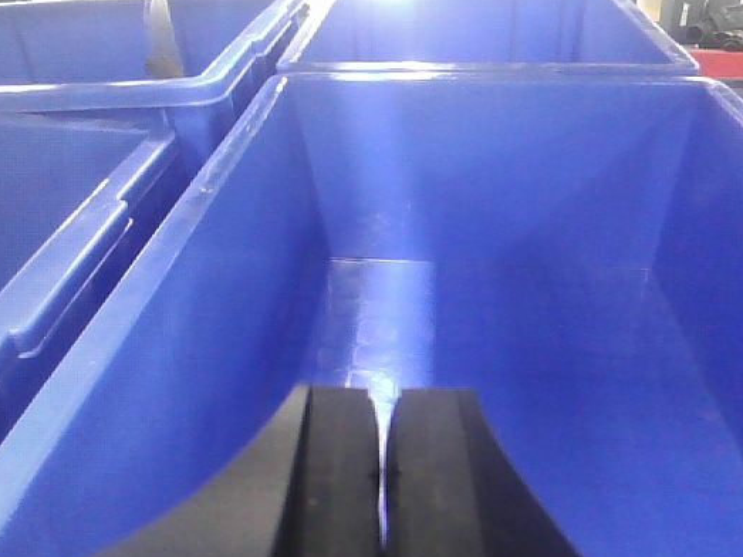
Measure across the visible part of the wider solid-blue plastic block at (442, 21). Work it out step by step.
True size ~ 32.9 cm
Endpoints: (309, 21), (653, 23)
Size in pixels = sqrt((653 - 309)**2 + (23 - 21)**2) = 344 px
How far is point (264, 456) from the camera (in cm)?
9.4
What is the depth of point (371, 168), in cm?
58.8
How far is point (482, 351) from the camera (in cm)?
52.0
